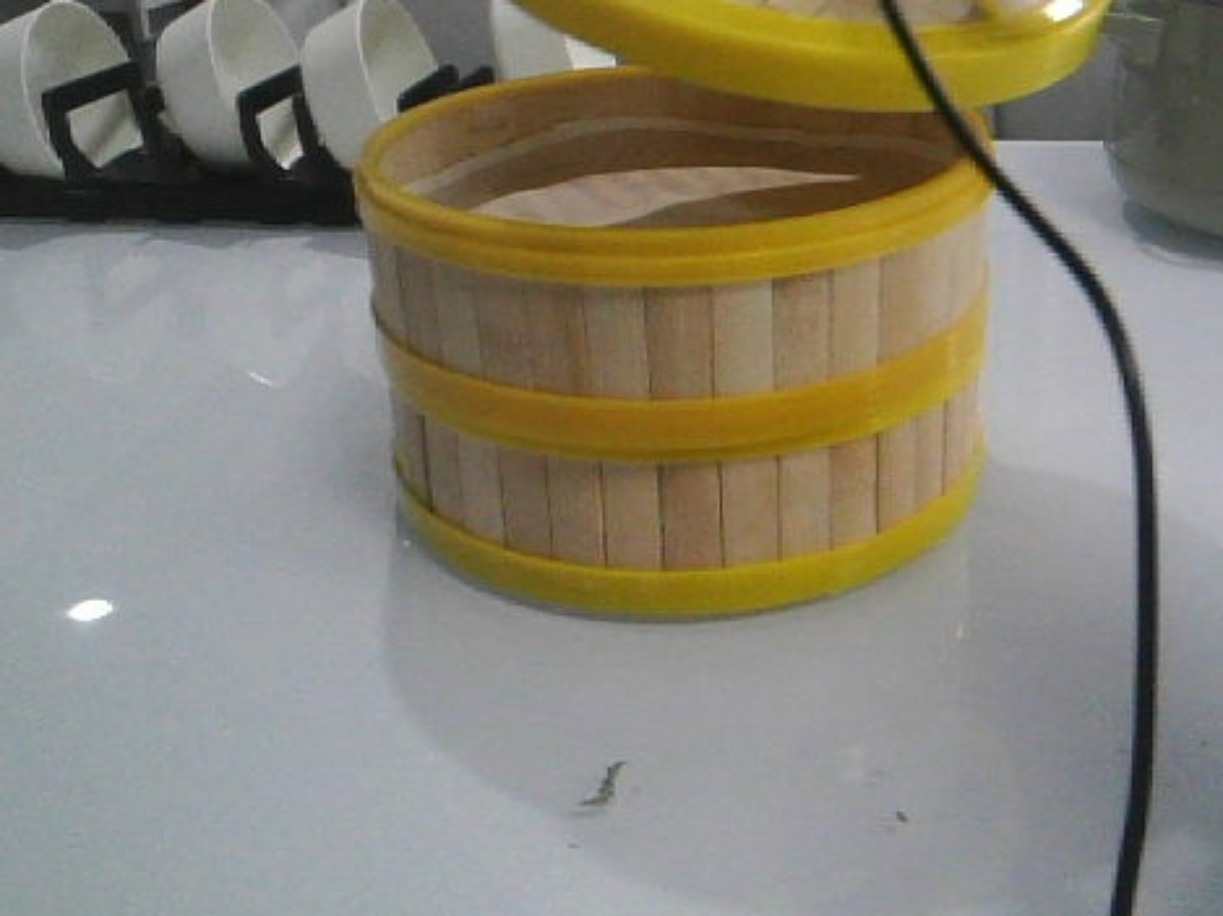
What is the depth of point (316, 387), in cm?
57.1
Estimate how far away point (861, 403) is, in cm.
38.7
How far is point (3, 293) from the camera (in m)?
0.680
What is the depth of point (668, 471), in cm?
38.3
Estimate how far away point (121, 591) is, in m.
0.423
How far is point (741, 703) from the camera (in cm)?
37.0
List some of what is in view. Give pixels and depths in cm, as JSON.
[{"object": "black bowl rack", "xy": [110, 152], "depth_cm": 84.9}]
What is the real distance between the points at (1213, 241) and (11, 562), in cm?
59.6
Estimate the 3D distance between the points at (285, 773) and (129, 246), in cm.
51.5
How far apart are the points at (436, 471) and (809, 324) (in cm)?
13.8
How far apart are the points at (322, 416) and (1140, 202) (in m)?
0.456
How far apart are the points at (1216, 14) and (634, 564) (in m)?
0.462
